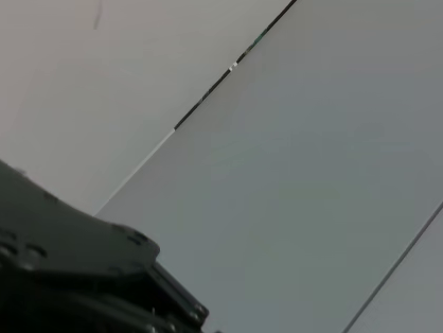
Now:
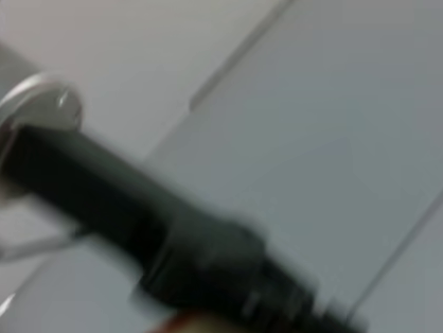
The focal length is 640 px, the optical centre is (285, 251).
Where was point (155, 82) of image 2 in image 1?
[126, 112]
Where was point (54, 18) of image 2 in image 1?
[18, 45]
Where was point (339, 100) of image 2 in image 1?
[315, 129]
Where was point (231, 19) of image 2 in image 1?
[206, 49]
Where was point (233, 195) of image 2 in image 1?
[205, 227]
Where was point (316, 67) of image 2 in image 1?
[292, 96]
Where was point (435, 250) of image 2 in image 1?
[411, 284]
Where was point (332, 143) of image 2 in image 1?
[306, 173]
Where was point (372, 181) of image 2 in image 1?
[347, 212]
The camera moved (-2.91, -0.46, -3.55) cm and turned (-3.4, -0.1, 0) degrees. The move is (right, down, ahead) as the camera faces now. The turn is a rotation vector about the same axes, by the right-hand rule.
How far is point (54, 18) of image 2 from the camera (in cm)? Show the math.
In image 1: (18, 45)
Lens distortion: small
With the camera's turn undone = (18, 45) rotated by (3.4, 0.1, 0) degrees = (14, 2)
Parallax in x = 14 − 54 = -40 px
Pixels from centre = 14 − 285 = -271 px
Depth = (focal length × move right − pixels from centre × move ahead) / parallax = (640 × (-2.91) − (-271) × (-3.55)) / (-40) = (-1862.4 − 962.05) / (-40) = -2824.45 / (-40) = 70.6 cm
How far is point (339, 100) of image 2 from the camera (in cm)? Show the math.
In image 1: (315, 129)
Lens distortion: small
With the camera's turn undone = (315, 129) rotated by (3.4, 0.1, 0) degrees = (317, 89)
Parallax in x = 317 − 339 = -22 px
Pixels from centre = 317 − 285 = 32 px
Depth = (focal length × move right − pixels from centre × move ahead) / parallax = (640 × (-2.91) − 32 × (-3.55)) / (-22) = (-1862.4 − (-113.6)) / (-22) = -1748.8 / (-22) = 79.5 cm
